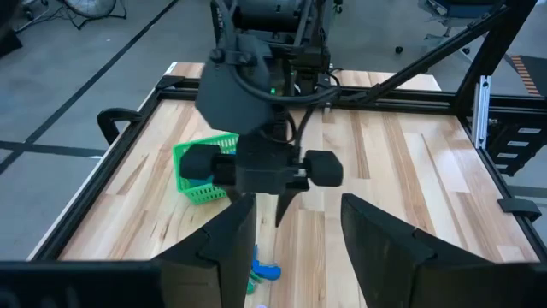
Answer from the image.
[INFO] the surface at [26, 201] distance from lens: 59 inches
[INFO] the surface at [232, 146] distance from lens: 21 inches
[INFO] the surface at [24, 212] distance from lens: 58 inches
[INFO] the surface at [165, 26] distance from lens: 126 inches
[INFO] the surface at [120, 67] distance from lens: 100 inches
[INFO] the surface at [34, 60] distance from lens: 104 inches
